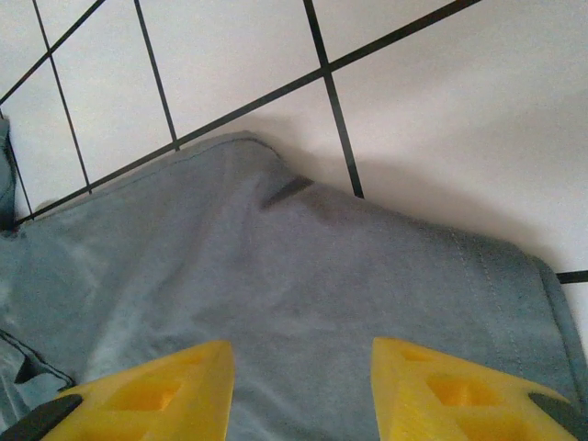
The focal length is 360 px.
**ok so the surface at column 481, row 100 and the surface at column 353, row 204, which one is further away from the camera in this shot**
the surface at column 353, row 204

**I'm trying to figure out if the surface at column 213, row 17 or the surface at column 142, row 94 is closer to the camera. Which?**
the surface at column 213, row 17

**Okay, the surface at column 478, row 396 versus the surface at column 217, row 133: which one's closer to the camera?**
the surface at column 478, row 396

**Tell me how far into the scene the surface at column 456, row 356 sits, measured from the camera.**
about 145 mm

